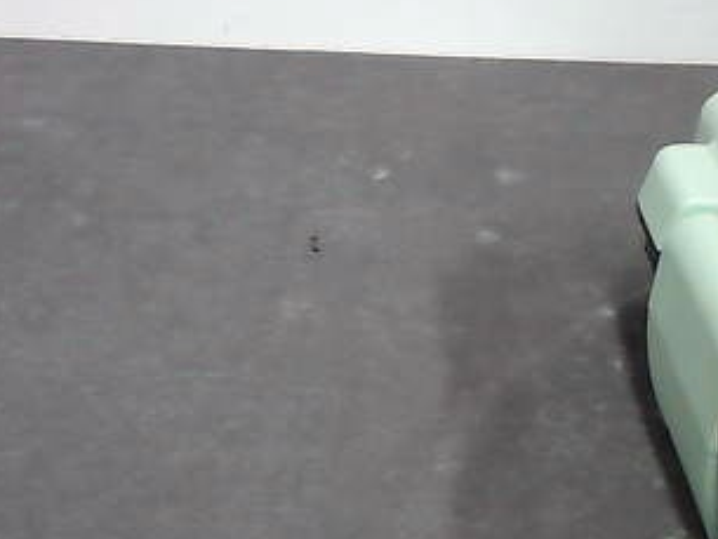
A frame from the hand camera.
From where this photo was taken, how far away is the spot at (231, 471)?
32.6 cm or so.
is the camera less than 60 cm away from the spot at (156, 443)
Yes.
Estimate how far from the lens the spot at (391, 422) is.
Estimated at 34.8 cm.
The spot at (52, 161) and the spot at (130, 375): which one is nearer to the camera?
It looks like the spot at (130, 375) is nearer.
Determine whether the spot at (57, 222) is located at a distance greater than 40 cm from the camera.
Yes.
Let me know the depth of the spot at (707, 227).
Around 31.2 cm.
